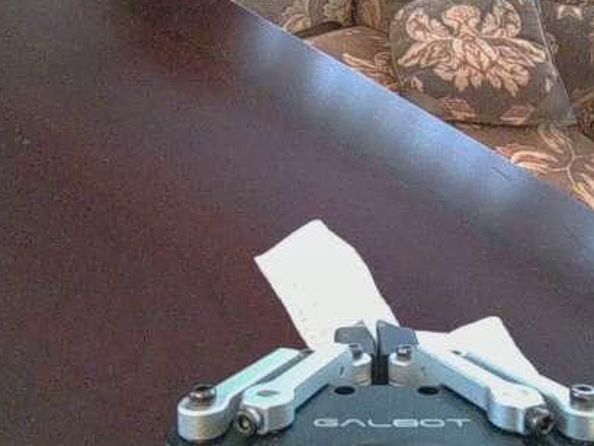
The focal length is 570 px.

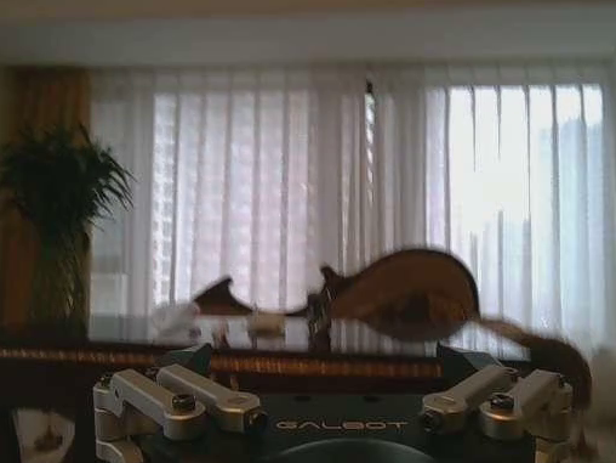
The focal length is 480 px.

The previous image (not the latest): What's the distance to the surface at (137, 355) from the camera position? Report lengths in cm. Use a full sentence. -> The surface at (137, 355) lies at roughly 21.0 cm from the camera.
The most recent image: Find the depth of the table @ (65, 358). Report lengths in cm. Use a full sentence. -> In camera coordinates, the table @ (65, 358) has a depth of 95.8 cm.
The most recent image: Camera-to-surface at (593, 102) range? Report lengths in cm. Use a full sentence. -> The surface at (593, 102) sits 311.9 cm from the camera.
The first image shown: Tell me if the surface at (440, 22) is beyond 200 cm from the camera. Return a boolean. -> false
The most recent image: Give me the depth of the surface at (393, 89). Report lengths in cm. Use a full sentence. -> The image puts the surface at (393, 89) at a depth of 325.0 cm.
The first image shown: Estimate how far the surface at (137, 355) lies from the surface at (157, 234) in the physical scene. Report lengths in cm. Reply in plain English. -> Straight-line distance, the surface at (157, 234) to the surface at (137, 355): 5.9 cm.
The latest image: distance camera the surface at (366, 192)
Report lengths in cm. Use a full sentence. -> The surface at (366, 192) has a depth from the camera of 320.1 cm.
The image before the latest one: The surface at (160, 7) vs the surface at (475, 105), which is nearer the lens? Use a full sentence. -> Depth-wise, of the surface at (160, 7) and the surface at (475, 105), the nearer is the surface at (160, 7).
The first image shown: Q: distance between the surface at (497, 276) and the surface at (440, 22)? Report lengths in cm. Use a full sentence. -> Going straight from the surface at (497, 276) to the surface at (440, 22) covers 101.4 cm.
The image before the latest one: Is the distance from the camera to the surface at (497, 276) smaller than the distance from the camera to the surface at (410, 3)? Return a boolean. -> true
